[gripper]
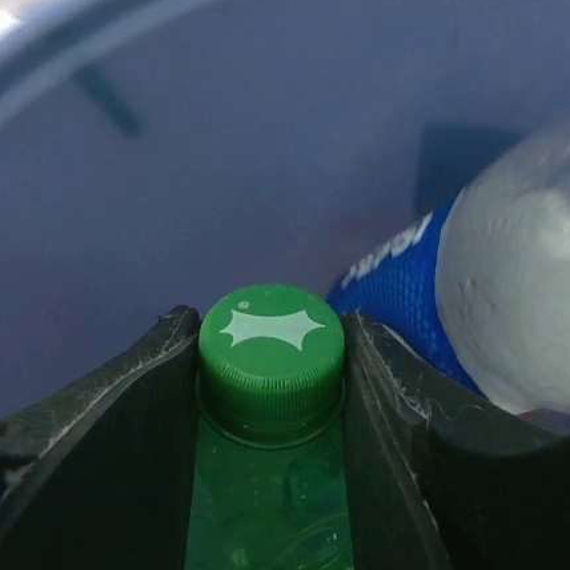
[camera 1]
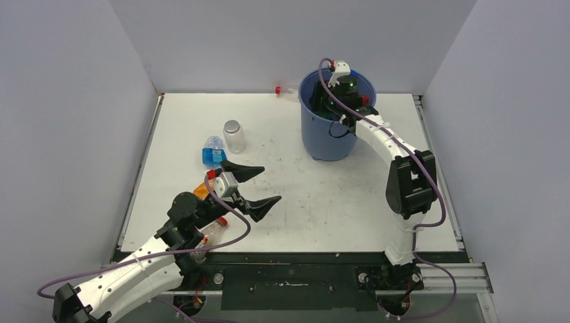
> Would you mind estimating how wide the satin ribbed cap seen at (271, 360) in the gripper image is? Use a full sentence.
The estimated width of the satin ribbed cap seen at (271, 360) in the gripper image is 1.1 inches.
